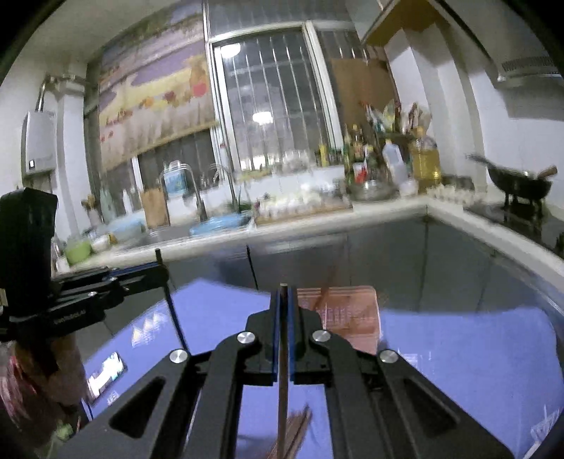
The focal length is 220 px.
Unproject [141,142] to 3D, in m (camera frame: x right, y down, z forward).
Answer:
(-0.993, -0.693, 1.172)

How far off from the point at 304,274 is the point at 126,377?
0.699 m

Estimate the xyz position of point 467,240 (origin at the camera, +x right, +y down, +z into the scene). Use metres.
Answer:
(0.613, -0.002, 0.531)

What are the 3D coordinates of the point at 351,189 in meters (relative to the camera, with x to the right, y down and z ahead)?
(0.323, -0.246, 0.978)

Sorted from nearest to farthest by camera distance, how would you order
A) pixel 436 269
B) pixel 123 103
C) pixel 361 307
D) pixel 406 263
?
pixel 361 307 → pixel 436 269 → pixel 406 263 → pixel 123 103

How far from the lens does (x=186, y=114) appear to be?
44.91 inches

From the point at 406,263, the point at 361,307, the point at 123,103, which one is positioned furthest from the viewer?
the point at 123,103

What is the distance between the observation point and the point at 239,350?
0.073 metres

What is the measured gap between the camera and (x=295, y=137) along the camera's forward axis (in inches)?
54.22

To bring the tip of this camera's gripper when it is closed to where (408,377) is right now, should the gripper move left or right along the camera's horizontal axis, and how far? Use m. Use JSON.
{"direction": "right", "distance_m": 0.040}

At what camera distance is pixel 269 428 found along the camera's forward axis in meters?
0.234

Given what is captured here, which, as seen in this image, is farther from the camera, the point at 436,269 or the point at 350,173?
the point at 350,173

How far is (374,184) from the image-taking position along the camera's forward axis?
95.8 cm

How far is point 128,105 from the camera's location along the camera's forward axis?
105.5 centimetres

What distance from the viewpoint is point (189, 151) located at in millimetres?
1255

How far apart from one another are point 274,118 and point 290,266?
107.1cm

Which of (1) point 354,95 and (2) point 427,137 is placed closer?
(2) point 427,137

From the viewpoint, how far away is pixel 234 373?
0.202 ft

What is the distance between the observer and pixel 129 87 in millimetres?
1000

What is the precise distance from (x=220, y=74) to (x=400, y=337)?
65.34 inches

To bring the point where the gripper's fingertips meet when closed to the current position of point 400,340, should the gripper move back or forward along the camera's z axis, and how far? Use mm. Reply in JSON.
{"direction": "forward", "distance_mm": 213}

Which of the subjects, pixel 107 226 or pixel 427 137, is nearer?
pixel 427 137

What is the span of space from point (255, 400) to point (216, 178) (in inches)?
50.01

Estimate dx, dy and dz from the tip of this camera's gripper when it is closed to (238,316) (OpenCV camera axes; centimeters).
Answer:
(-11.2, 14.8, 38.0)

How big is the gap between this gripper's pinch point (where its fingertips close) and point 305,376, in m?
0.063

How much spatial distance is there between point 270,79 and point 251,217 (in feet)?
3.490

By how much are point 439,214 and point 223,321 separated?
824 millimetres
